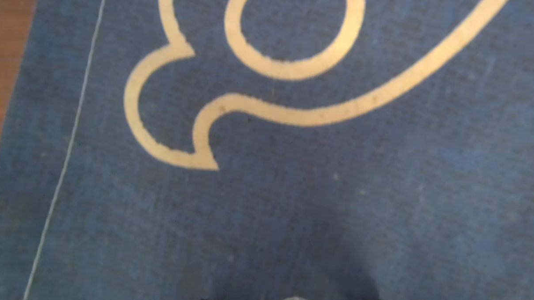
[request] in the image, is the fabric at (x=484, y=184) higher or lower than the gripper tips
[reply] higher
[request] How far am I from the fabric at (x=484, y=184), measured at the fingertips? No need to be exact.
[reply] about 67 mm
